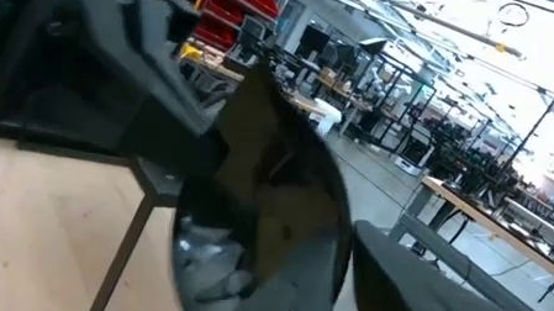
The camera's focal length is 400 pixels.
From the camera, how far is the surface at (x=312, y=283)? A rough figure will do.
3 in
Need depth of the surface at (x=381, y=91) from the camera. A rough figure will do.
189 in
i need the depth for the surface at (x=260, y=209)
A rough figure will do.
5 in
